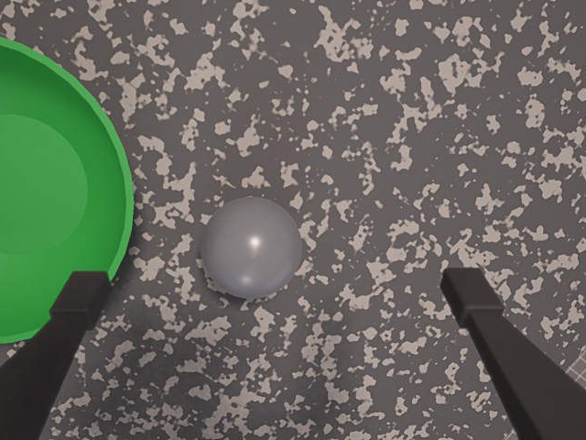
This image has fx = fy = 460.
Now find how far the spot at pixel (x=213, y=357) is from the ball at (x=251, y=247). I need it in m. 0.09
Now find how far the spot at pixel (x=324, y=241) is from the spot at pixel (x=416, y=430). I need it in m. 0.12
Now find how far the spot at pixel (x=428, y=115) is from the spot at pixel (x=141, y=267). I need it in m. 0.16
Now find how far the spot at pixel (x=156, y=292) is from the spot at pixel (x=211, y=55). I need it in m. 0.12
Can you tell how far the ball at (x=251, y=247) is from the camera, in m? 0.19
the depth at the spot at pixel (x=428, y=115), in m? 0.23
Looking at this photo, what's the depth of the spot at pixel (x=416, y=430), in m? 0.26
